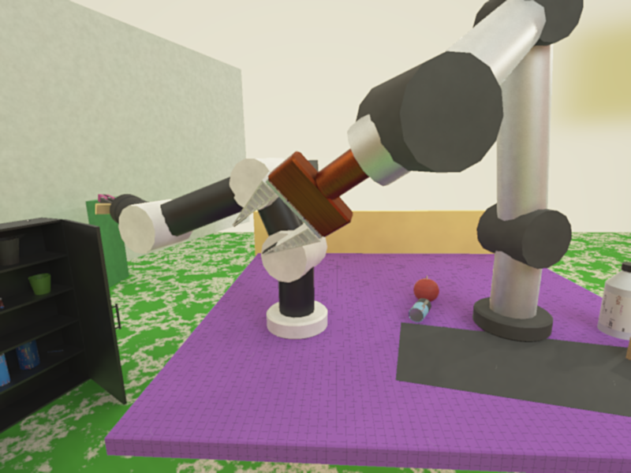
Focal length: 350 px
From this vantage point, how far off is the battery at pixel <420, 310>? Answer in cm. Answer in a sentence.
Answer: Seen from the camera, the battery at pixel <420, 310> lies at a depth of 73.2 cm.
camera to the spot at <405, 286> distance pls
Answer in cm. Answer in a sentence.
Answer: The z-distance from the camera to the spot at <405, 286> is 94.7 cm.
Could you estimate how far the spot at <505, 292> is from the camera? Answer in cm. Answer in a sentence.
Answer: The camera is separated from the spot at <505, 292> by 67.8 cm.
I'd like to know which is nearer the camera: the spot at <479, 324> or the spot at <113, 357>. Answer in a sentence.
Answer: Of the spot at <479, 324> and the spot at <113, 357>, nearest the camera position is the spot at <479, 324>.
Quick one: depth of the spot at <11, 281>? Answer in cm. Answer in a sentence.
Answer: The spot at <11, 281> has a depth from the camera of 155.1 cm.
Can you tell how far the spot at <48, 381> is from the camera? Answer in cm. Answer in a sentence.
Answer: From the lens, the spot at <48, 381> is about 172.8 cm away.
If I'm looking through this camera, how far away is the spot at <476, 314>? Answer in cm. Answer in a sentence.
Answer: The spot at <476, 314> sits 72.1 cm from the camera.
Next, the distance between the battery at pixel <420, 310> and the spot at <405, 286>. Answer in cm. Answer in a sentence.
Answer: Going straight from the battery at pixel <420, 310> to the spot at <405, 286> covers 21.8 cm.
